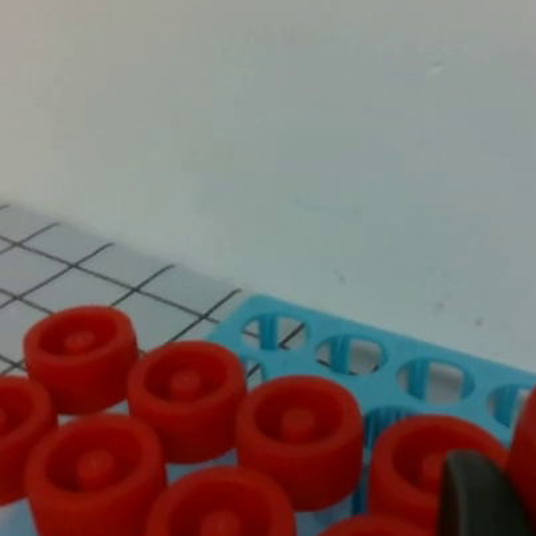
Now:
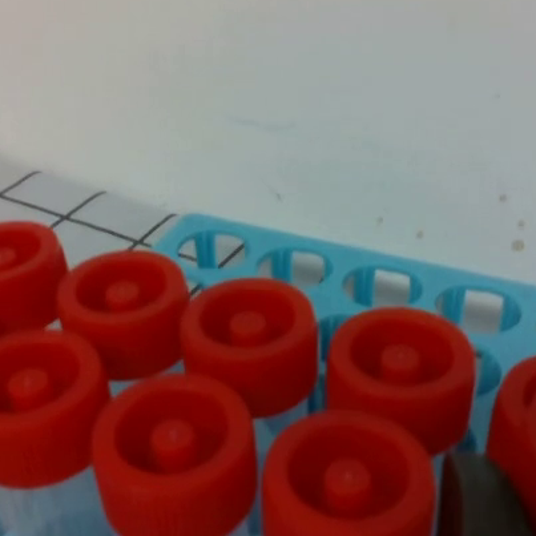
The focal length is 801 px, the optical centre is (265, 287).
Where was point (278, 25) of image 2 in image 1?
[348, 122]
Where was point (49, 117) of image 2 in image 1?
[126, 195]
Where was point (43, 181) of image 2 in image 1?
[116, 253]
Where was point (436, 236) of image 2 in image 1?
[496, 324]
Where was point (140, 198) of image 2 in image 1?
[207, 273]
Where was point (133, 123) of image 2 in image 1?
[205, 204]
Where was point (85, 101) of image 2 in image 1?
[161, 182]
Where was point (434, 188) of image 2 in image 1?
[494, 279]
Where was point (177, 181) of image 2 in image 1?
[243, 259]
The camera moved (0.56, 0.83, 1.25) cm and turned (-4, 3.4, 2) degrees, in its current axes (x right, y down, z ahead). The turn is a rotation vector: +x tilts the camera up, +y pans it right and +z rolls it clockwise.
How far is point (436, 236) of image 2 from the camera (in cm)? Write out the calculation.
Match in image 1: (496, 324)
Lens distortion: small
With the camera's turn undone = (496, 324) rotated by (4, -3.4, -2) degrees = (445, 261)
Disparity in y = 261 - 236 = 25 px
Pixels from centre = 261 - 287 = -26 px
Depth = (focal length × move down - pixels from centre × move ahead) / disparity = (801 × 0.83 - (-26) × 1.25) / 25 = (664.83 - (-32.5)) / 25 = 697.33 / 25 = 27.9 cm
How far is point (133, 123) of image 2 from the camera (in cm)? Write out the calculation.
Match in image 1: (205, 204)
Lens distortion: small
With the camera's turn undone = (205, 204) rotated by (4, -3.4, -2) degrees = (152, 149)
Disparity in y = 149 - 123 = 26 px
Pixels from centre = 149 - 287 = -138 px
Depth = (focal length × move down - pixels from centre × move ahead) / disparity = (801 × 0.83 - (-138) × 1.25) / 26 = (664.83 - (-172.5)) / 26 = 837.33 / 26 = 32.2 cm
